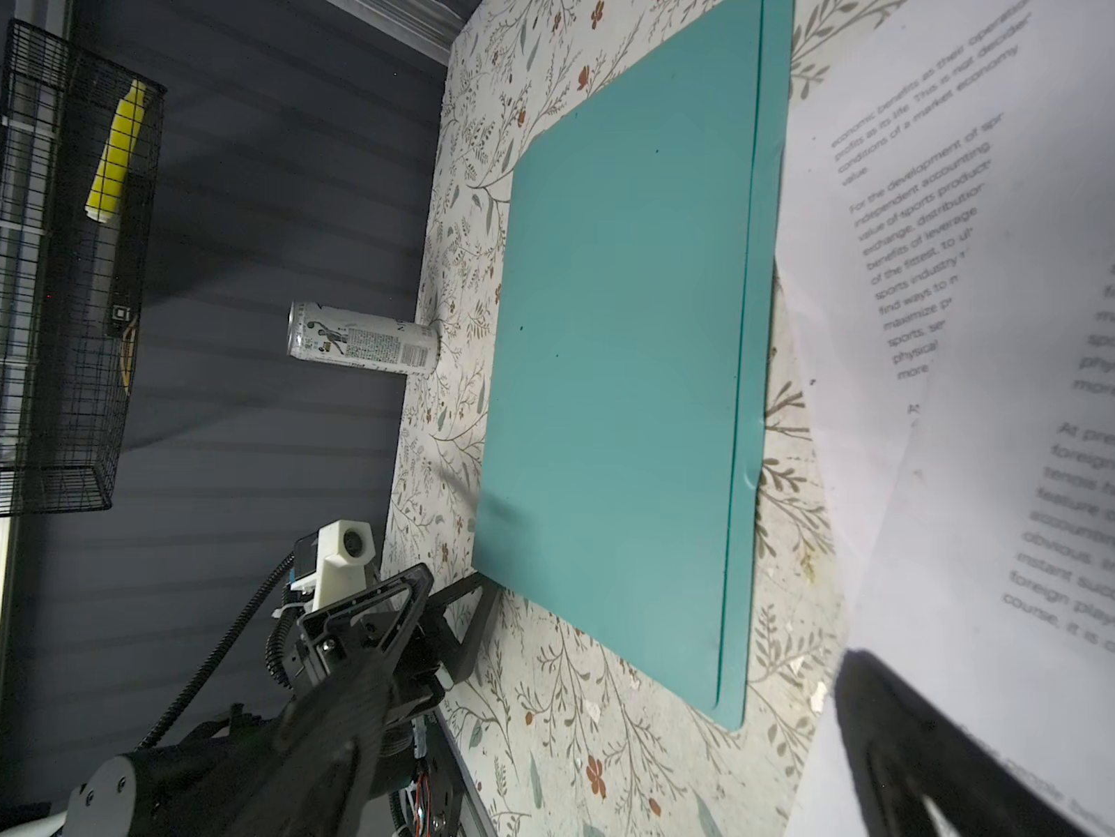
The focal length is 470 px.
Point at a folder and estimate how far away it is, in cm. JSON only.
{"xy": [621, 363], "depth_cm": 27.2}
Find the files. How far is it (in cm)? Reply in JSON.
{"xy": [910, 217], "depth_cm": 15.4}
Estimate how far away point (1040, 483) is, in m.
0.123
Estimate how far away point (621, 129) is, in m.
0.296
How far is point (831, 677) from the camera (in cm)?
16.2
